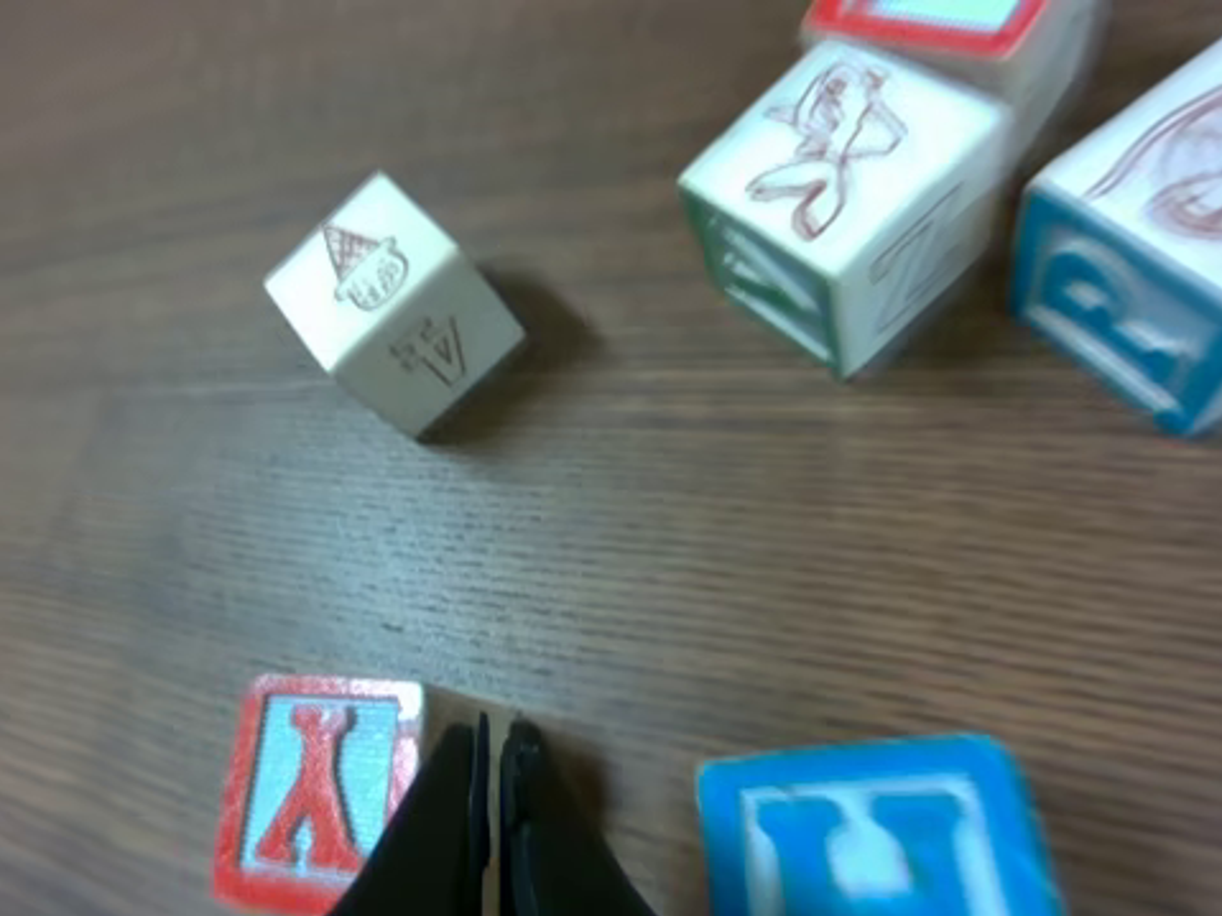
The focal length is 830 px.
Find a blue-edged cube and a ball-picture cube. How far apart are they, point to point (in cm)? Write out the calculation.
Blue-edged cube: at (883, 827), depth ≈ 7.9 cm
Ball-picture cube: at (838, 192), depth ≈ 10.8 cm
Gap across the image ≈ 7.1 cm
Depth gap = 10.8 − 7.9 = 2.9 cm
Straight-line distance = √(gap across the image² + depth gap²) = √(7.1² + 2.9²) = 7.7 cm
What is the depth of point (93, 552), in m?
0.19
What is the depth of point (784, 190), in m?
0.11
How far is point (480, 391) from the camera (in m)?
0.16
